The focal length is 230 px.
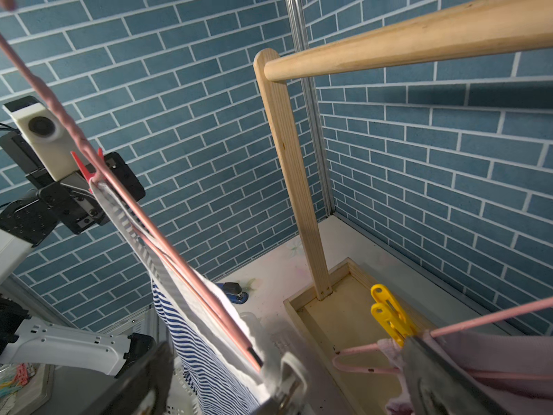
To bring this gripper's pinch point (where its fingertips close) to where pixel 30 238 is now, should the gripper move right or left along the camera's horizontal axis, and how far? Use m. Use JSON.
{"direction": "left", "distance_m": 0.388}

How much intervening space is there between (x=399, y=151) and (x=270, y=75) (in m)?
0.40

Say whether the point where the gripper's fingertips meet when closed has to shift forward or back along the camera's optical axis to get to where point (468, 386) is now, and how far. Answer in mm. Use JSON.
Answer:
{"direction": "back", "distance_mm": 28}

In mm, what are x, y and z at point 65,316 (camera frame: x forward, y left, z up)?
(748, 671, -324)

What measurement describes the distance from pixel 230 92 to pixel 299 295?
1.977 feet

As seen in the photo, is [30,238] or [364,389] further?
[364,389]

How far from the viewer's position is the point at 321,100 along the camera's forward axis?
0.81m

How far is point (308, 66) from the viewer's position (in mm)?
290

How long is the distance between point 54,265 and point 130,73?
0.55 metres

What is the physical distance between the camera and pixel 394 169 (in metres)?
0.64

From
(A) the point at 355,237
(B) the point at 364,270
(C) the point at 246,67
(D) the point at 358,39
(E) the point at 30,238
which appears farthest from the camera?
(A) the point at 355,237

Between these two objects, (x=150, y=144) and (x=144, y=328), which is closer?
(x=150, y=144)

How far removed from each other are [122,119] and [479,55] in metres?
0.74

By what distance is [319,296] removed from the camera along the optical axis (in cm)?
65.9

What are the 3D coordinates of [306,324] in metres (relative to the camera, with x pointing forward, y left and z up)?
(0.621, -0.082, -0.297)

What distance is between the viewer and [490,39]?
0.15 m

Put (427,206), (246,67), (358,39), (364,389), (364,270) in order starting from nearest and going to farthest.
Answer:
(358,39), (364,389), (427,206), (364,270), (246,67)

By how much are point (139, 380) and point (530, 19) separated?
9.77 inches

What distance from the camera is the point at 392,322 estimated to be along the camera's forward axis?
16.2cm

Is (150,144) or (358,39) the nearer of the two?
(358,39)

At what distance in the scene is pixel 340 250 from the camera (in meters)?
0.82

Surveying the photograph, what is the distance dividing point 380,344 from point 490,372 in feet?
0.29

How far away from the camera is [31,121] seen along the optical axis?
26.5cm

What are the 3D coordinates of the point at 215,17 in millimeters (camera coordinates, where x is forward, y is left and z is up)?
(653, 164, 481)

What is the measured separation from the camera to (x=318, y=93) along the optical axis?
2.639 feet

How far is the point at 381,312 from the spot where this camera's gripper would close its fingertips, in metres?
0.11

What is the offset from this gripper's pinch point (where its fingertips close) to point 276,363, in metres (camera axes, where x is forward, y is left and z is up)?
(0.030, 0.003, -0.025)
